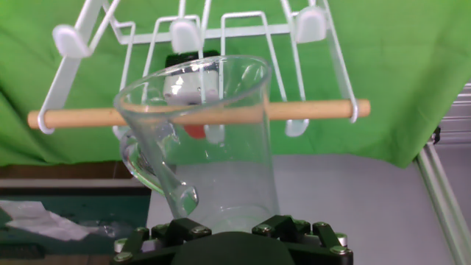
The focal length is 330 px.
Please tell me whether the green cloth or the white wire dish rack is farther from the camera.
the green cloth
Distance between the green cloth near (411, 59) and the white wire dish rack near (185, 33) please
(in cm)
34.5 centimeters
